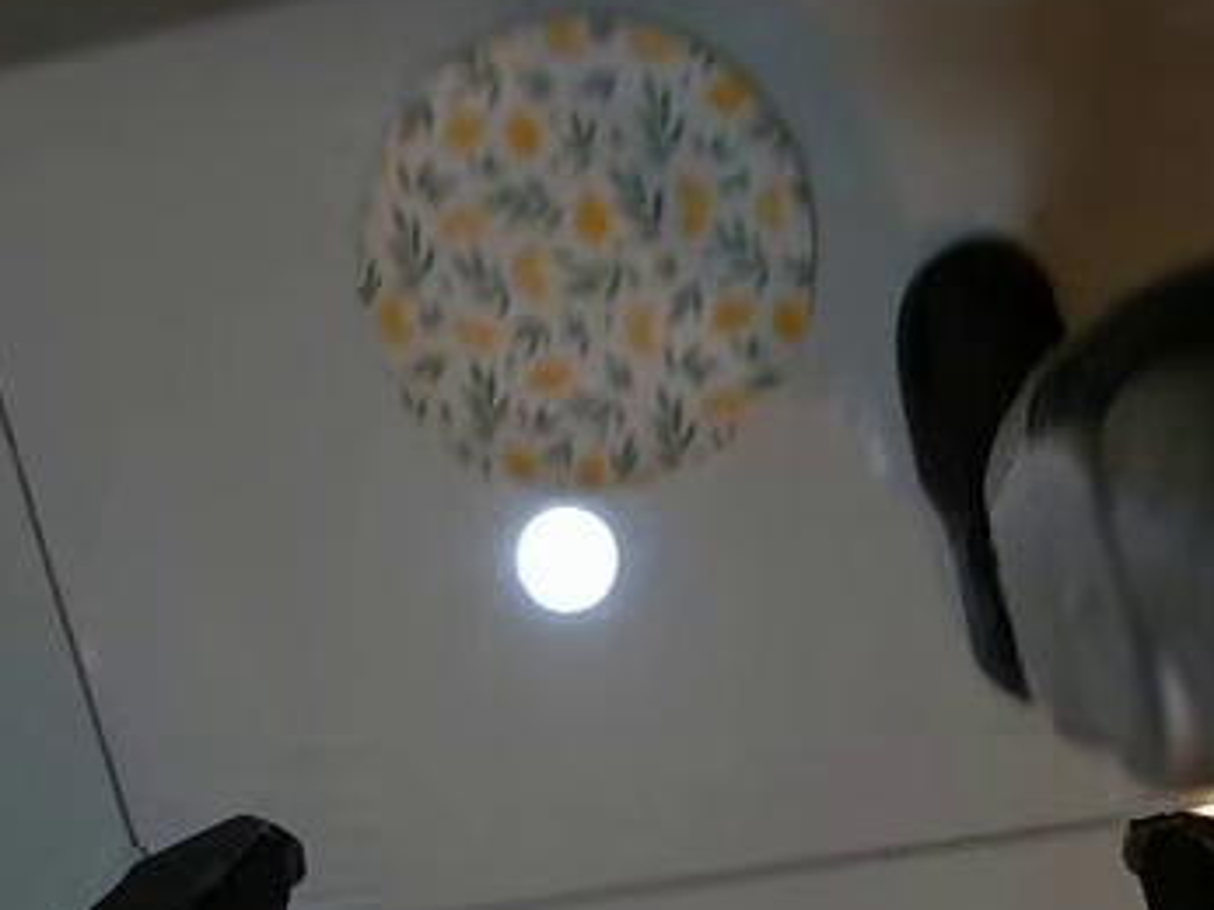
[request] Grasp planning: width of the flowered plate? Round it. Tell me briefly.
[reply] Close to 19 cm.
[request] How far back from the lens is the flowered plate? Round it. Tell me briefly.
[reply] Its depth is about 61 cm.
